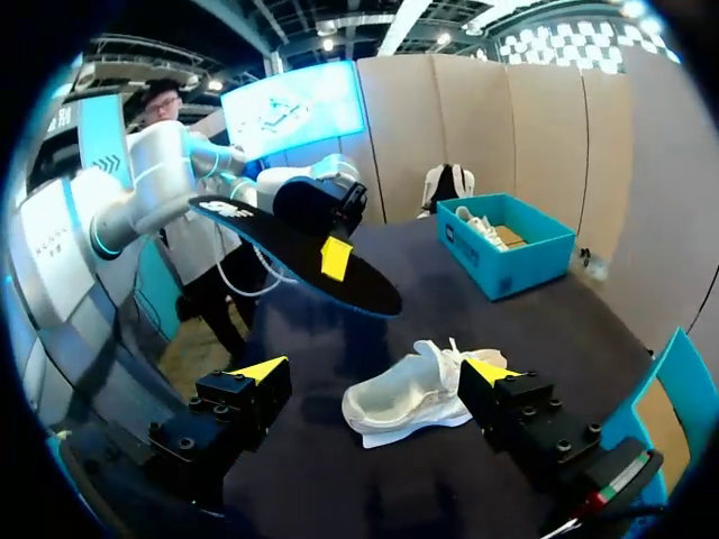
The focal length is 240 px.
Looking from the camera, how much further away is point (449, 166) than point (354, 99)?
Approx. 284 mm
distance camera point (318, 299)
Approx. 664 mm
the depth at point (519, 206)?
Approx. 695 mm
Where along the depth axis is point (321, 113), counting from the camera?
Approx. 1433 mm
